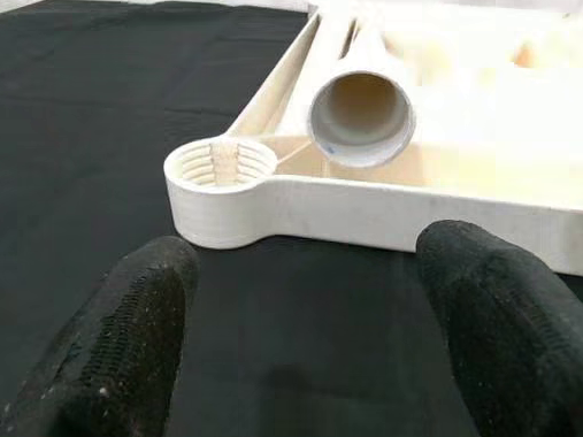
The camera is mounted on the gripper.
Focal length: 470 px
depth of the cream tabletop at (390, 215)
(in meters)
0.226 meters

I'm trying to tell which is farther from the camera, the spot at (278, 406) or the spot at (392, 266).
the spot at (392, 266)

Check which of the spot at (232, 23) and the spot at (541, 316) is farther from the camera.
the spot at (232, 23)

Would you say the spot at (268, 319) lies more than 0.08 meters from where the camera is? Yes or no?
yes

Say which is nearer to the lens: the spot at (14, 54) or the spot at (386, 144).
the spot at (386, 144)

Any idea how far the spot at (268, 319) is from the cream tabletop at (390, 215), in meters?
0.075 meters

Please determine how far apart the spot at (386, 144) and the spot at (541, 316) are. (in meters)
0.172 meters

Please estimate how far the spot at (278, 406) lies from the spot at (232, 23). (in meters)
0.552 meters

